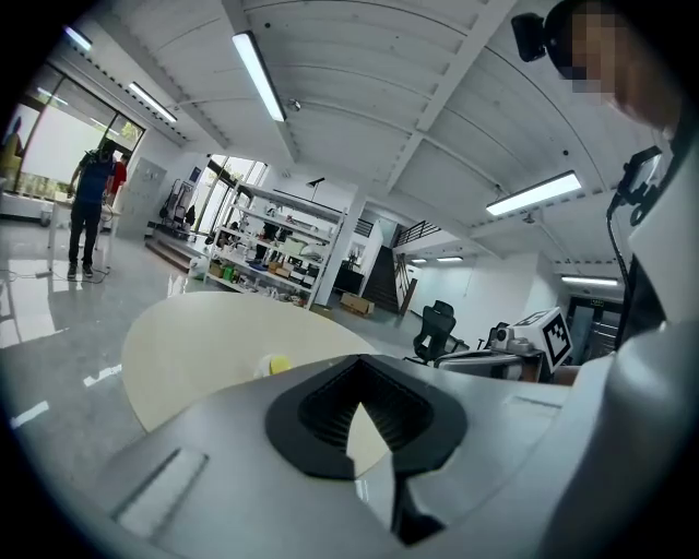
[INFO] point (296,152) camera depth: 262.8 cm
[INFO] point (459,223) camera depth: 307.7 cm
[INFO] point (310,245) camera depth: 249.7 cm
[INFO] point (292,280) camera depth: 246.5 cm
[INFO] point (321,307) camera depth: 272.7 cm
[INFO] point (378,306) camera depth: 495.2 cm
